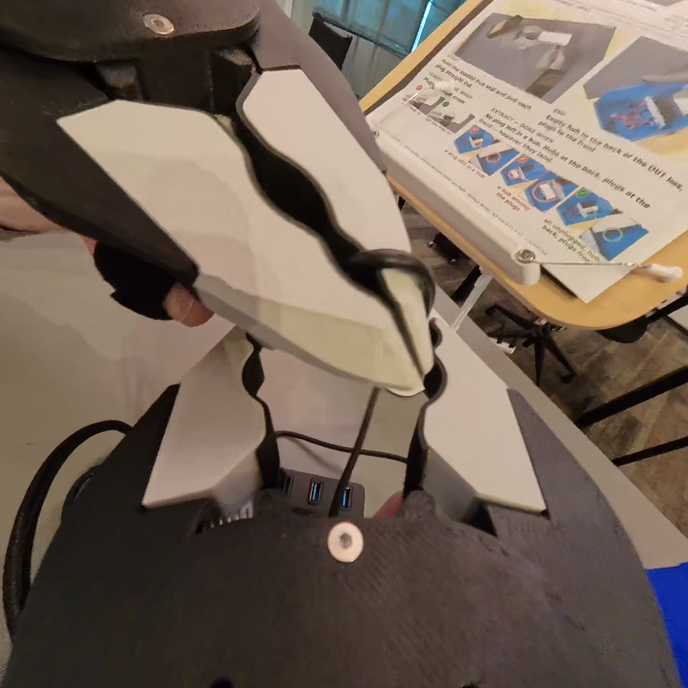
**Question:** Quick one: the grey table at (74, 353) nearer the lens than point (554, 479)? True or false?
**Answer:** False

**Question:** So how far away from us is point (237, 24) in this picture (cm)?
**Answer:** Somewhere near 7.6cm.

**Question:** Point (281, 343) and point (524, 228): which one is nearer to the camera?
**Answer:** Point (281, 343) is nearer the lens.

**Question:** Is point (598, 24) nearer to the point the photo was taken from than point (43, 401)? True or false?
**Answer:** False

**Question:** how far the grey table at (74, 353) from point (444, 438)
(in cm)
**Answer:** 30.2cm

**Question:** depth of point (444, 438)
(in cm)
**Answer:** It's roughly 7.3cm from the lens.

**Question:** So how far is point (237, 24) from point (554, 479) (cm)?
**Answer:** Roughly 13.7cm.

